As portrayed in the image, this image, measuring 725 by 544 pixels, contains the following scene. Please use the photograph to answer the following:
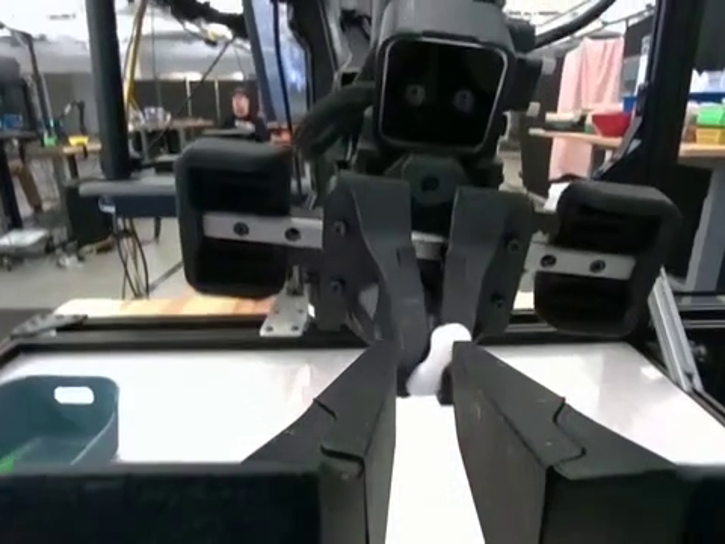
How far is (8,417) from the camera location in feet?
1.30

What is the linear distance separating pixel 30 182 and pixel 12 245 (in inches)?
25.60

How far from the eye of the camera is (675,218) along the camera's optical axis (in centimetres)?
17.4

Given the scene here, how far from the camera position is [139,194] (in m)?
0.90

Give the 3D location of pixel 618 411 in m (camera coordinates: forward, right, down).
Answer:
(0.440, 0.237, 0.129)

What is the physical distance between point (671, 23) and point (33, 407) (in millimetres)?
681

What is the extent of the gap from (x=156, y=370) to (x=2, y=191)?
13.949ft

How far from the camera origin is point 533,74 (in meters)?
0.18

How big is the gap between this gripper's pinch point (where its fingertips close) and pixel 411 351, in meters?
0.02

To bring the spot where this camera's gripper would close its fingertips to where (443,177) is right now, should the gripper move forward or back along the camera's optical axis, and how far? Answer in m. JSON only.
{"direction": "forward", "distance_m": 0.079}

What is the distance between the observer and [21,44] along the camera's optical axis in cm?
445.9

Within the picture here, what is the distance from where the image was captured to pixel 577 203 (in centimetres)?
18.3

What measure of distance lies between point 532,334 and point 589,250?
40.9 centimetres

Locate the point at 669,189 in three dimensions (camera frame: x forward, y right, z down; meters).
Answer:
(0.514, 0.332, -0.089)

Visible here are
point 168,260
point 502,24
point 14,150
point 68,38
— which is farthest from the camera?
point 68,38

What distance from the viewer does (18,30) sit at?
4.42 metres

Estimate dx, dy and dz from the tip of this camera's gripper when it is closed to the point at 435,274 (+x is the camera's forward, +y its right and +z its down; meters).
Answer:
(0.078, 0.014, -0.019)

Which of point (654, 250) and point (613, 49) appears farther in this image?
point (613, 49)

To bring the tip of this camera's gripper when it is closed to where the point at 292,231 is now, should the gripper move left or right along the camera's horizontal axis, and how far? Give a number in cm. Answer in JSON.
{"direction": "left", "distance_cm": 4.1}

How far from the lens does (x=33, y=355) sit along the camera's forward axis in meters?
0.57

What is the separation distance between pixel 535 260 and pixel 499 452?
12.8 centimetres

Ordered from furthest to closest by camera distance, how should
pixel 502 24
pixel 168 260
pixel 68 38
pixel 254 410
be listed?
pixel 68 38 → pixel 168 260 → pixel 254 410 → pixel 502 24

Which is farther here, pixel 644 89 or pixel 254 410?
pixel 644 89

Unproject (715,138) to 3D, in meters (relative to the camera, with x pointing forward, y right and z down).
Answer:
(1.858, 1.386, -0.525)

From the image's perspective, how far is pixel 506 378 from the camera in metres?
0.08

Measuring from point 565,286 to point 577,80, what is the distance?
4625 millimetres

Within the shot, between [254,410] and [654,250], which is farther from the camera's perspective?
[254,410]
